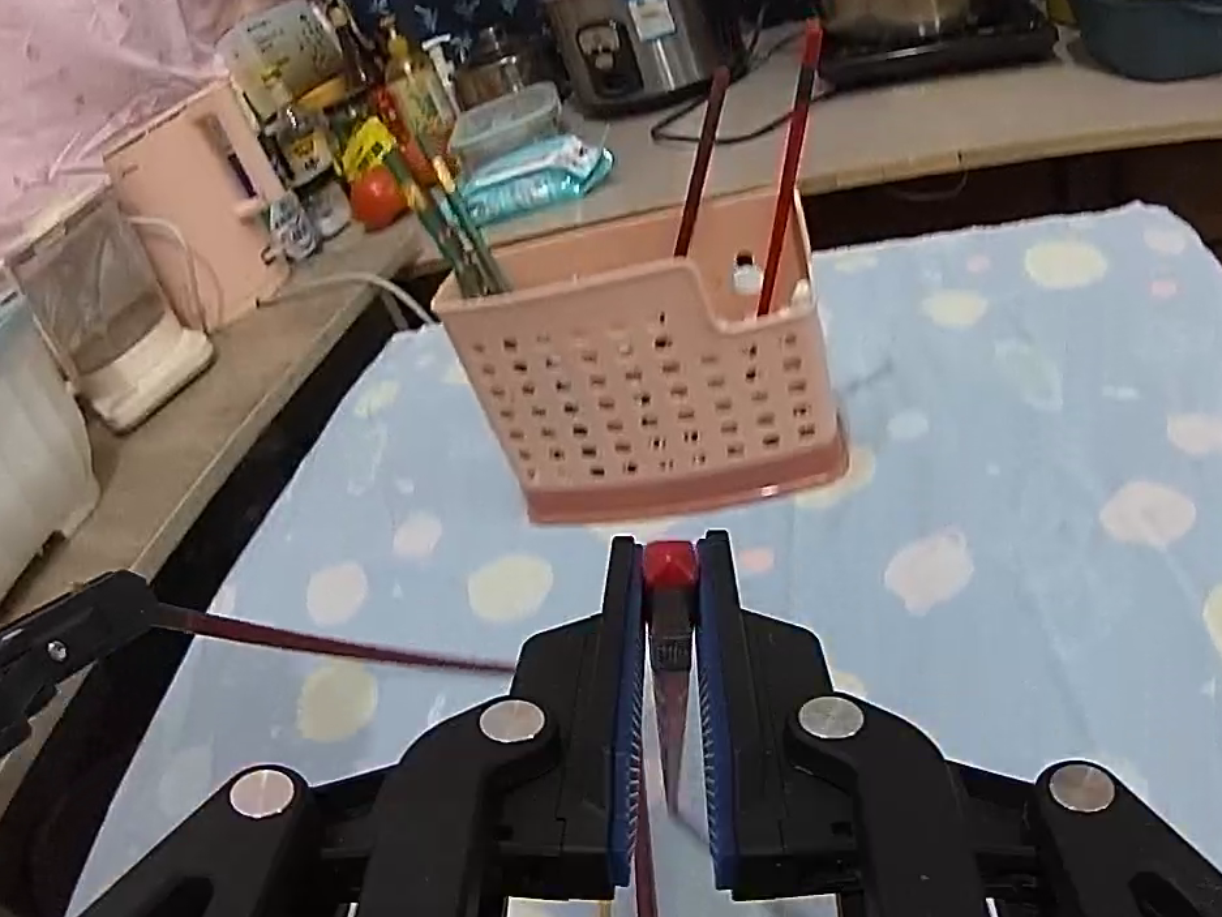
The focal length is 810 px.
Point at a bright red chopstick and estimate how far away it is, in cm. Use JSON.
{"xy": [809, 65], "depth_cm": 36.4}
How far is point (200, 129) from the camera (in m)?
0.738
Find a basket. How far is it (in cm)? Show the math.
Position in the image: (635, 389)
Opposite edges: (481, 405), (820, 331)
Span in pixels = √((820 - 481)² + (405 - 331)²) = 347 px
Real span ≈ 18.0 cm
Depth = focal length · real span / span in pixels = 810 · 18.0 / 347 = 42.0 cm
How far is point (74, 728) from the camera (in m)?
0.391
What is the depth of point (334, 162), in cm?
110.7
